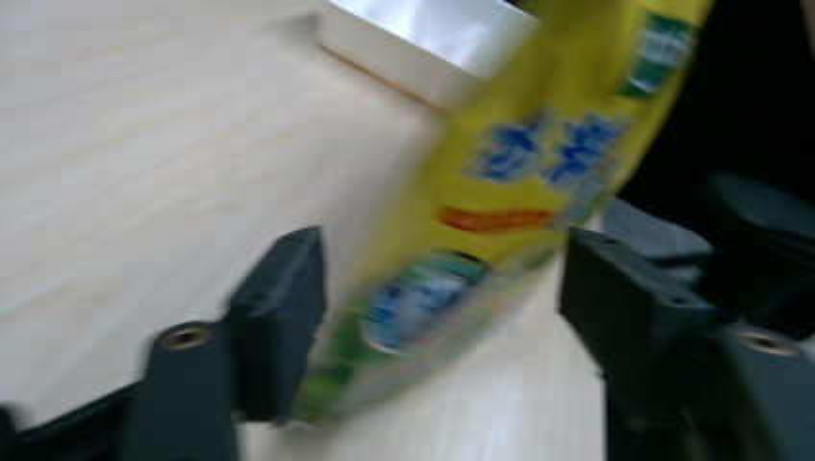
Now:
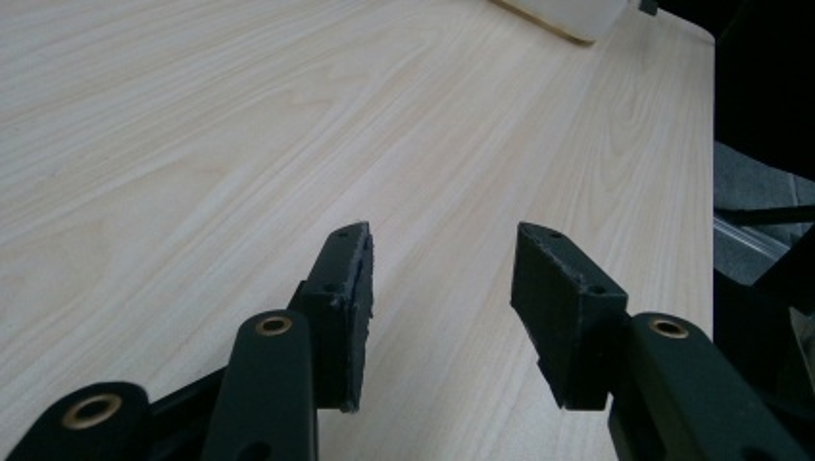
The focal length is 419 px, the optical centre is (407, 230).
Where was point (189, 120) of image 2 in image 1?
[73, 238]
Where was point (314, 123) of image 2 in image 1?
[218, 234]
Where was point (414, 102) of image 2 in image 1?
[325, 204]
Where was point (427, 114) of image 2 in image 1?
[338, 216]
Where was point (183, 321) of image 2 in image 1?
out of view
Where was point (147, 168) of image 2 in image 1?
[13, 302]
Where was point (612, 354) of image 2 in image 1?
on the gripper
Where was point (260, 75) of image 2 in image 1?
[161, 181]
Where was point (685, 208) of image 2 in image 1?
hidden
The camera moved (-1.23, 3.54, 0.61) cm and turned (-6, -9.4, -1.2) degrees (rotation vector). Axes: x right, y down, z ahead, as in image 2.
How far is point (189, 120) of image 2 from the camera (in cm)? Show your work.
Match in image 1: (73, 238)
Lens distortion: small
Without the rotation = (73, 238) rotated by (6, 9.4, 1.2) degrees = (173, 190)
Parallax in y = 190 - 120 = 70 px
Pixels from centre = 190 - 230 = -40 px
Depth = (focal length * move down - pixels from centre * move ahead) / parallax = (419 * 3.54 - (-40) * 0.61) / 70 = (1483.26 - (-24.4)) / 70 = 1507.66 / 70 = 21.5 cm
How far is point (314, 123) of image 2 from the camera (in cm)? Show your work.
Match in image 1: (218, 234)
Lens distortion: small
Without the rotation = (218, 234) rotated by (6, 9.4, 1.2) degrees = (295, 188)
Parallax in y = 188 - 123 = 65 px
Pixels from centre = 188 - 230 = -42 px
Depth = (focal length * move down - pixels from centre * move ahead) / parallax = (419 * 3.54 - (-42) * 0.61) / 65 = (1483.26 - (-25.62)) / 65 = 1508.88 / 65 = 23.2 cm
